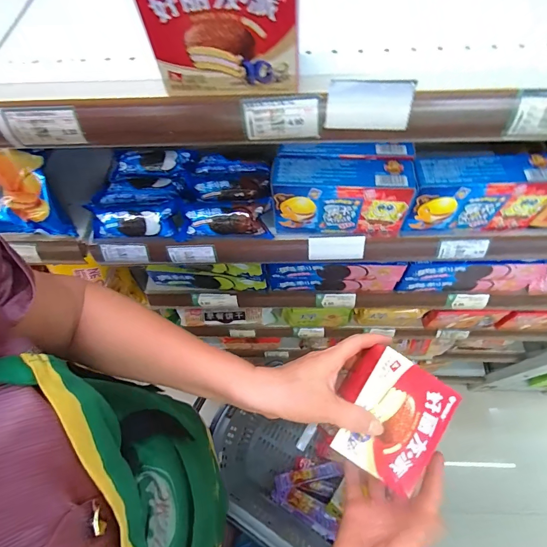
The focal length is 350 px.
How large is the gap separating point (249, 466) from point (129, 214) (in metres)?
1.060

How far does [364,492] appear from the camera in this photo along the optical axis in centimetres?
36.8

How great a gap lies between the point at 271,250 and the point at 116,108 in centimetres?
23.7

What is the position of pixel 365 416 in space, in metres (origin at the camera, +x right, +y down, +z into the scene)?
(0.082, 0.128, 0.317)

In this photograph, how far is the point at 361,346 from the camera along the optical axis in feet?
1.168

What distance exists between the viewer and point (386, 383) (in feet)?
1.089

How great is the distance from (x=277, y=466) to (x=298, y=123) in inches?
47.04

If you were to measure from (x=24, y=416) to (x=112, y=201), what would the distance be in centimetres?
31.2

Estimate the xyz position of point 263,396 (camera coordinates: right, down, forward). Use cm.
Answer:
(-0.9, 11.2, 32.2)

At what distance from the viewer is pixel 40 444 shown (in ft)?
0.666

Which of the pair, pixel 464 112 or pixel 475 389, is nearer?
pixel 464 112

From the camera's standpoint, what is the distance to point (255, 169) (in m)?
0.468

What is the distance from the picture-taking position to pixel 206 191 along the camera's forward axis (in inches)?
17.74

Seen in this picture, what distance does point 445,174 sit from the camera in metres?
0.370

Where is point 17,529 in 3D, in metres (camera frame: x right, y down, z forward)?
(-0.127, 0.127, 0.180)

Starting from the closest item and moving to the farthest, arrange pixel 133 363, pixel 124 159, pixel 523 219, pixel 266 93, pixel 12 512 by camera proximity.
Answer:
pixel 12 512
pixel 266 93
pixel 133 363
pixel 523 219
pixel 124 159

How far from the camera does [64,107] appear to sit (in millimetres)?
289

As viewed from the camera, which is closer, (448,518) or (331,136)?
(331,136)

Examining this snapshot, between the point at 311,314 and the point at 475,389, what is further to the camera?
the point at 475,389

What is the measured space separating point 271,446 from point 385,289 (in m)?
0.856

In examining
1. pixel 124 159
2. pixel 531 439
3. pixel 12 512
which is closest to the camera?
pixel 12 512

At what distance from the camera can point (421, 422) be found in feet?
1.083

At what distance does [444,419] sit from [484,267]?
11.73 inches
